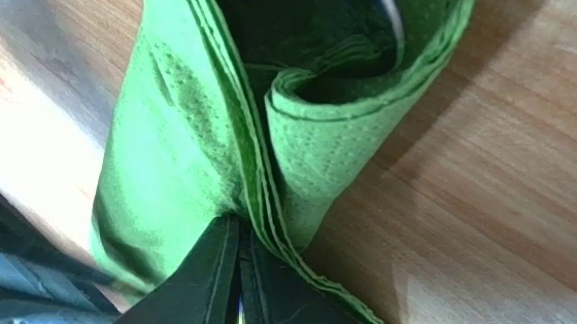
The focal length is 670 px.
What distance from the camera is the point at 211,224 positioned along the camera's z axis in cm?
13.6

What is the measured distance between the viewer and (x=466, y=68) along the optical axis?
80mm

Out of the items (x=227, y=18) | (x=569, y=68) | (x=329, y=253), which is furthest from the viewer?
(x=329, y=253)

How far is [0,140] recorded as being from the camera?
30.0cm

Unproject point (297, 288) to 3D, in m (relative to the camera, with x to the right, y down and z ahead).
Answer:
(0.001, 0.019, 0.102)

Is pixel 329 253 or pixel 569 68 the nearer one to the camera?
pixel 569 68

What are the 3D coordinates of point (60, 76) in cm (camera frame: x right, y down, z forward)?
(-6.5, -2.4, 18.4)

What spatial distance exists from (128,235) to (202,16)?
0.277 ft

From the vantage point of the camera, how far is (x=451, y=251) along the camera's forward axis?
0.348ft

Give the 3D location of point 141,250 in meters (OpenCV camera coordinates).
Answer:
(-0.037, 0.022, 0.164)

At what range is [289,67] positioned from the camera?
0.306 ft

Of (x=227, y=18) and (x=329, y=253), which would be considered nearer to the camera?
(x=227, y=18)

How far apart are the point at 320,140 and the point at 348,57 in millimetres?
11

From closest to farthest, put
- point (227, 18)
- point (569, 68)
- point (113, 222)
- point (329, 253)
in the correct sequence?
point (569, 68) < point (227, 18) < point (329, 253) < point (113, 222)

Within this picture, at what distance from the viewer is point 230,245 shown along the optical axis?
0.127m

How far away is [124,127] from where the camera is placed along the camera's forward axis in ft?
0.462

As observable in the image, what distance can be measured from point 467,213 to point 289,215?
0.033 meters

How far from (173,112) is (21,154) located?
190 mm

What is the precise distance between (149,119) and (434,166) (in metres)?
0.060

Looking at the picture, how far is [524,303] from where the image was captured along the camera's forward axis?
101 mm

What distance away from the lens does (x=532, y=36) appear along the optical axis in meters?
0.071

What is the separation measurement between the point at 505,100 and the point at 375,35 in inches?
0.67

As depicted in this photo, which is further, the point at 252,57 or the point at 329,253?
the point at 329,253
